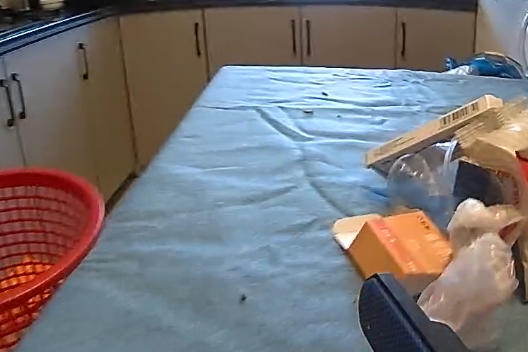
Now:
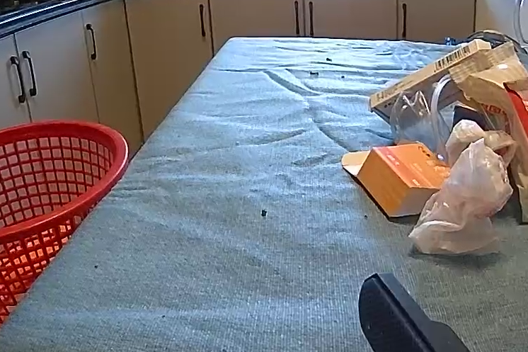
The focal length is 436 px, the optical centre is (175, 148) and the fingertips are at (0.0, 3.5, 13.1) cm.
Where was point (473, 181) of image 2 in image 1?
[475, 281]
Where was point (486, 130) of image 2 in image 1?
[493, 206]
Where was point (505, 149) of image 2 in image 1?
[513, 226]
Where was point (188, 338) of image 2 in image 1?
out of view
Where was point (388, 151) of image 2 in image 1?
[383, 224]
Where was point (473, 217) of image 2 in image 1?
[471, 316]
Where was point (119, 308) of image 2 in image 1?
out of view
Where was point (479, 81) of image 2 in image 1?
[488, 147]
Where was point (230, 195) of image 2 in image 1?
[207, 275]
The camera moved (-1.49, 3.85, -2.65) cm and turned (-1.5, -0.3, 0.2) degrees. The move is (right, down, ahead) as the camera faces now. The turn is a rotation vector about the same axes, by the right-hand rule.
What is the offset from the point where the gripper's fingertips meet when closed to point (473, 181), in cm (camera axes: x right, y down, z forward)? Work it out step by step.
In image 1: (475, 281)
Lens distortion: too large to triangulate
Estimated depth ≈ 18.4 cm
Right of the camera ≈ 15.2 cm
Down from the camera ≈ 1.7 cm
From the fingertips = (right, down, depth) − fingertips = (15.2, 1.7, 18.4) − (0.0, 3.5, 13.1) = (15.2, -1.8, 5.3) cm
Between the fingers? no
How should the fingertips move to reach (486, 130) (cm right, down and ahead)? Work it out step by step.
In image 1: (493, 206)
Lens distortion: too large to triangulate
Estimated depth ≈ 22.3 cm
Right of the camera ≈ 19.6 cm
Down from the camera ≈ -1.1 cm
From the fingertips = (right, down, depth) − fingertips = (19.6, -1.1, 22.3) − (0.0, 3.5, 13.1) = (19.6, -4.6, 9.2) cm
Between the fingers? no
